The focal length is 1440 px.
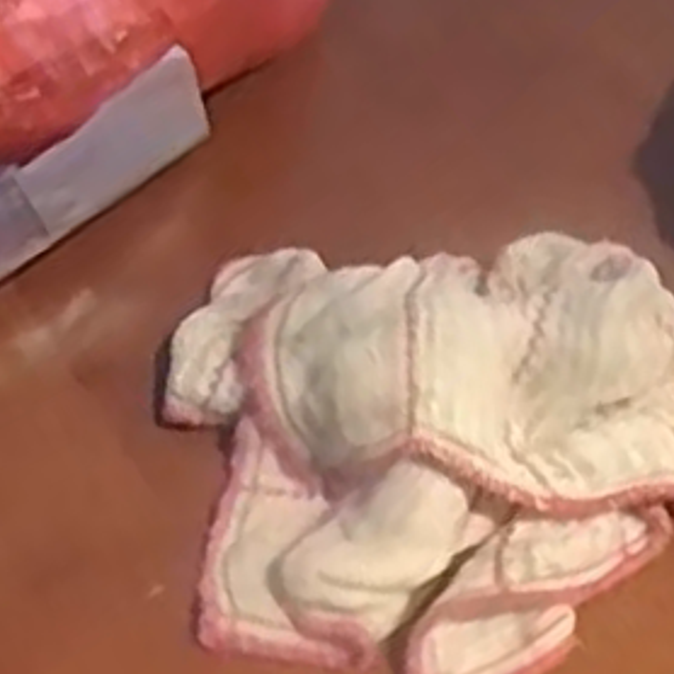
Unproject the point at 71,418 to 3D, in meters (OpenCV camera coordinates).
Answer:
(-0.082, 0.025, 0.443)

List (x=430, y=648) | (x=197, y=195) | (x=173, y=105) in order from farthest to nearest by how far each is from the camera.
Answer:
(x=197, y=195)
(x=173, y=105)
(x=430, y=648)

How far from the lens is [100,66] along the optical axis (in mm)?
424

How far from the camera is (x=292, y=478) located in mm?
422

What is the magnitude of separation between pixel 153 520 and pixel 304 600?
5.5 cm

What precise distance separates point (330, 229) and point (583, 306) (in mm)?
134

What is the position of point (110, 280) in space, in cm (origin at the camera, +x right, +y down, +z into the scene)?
(-7.7, -1.9, 48.6)

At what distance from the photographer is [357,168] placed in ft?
1.730

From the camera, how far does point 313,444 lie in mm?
414

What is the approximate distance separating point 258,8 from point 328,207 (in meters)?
0.083

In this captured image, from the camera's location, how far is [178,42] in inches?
17.34

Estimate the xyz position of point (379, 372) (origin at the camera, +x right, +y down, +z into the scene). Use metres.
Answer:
(0.011, 0.009, 0.393)

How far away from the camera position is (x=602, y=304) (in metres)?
0.408

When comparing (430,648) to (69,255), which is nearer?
(430,648)

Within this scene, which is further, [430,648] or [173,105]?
[173,105]

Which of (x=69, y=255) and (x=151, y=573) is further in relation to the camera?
(x=69, y=255)

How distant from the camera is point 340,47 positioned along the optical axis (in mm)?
557

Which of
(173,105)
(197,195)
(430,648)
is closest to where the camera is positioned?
(430,648)

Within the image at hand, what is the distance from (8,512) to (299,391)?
0.298 feet

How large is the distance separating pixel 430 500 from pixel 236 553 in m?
0.059

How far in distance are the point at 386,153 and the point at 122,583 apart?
19.9cm

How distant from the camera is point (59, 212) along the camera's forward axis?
1.466 ft

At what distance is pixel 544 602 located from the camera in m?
0.394
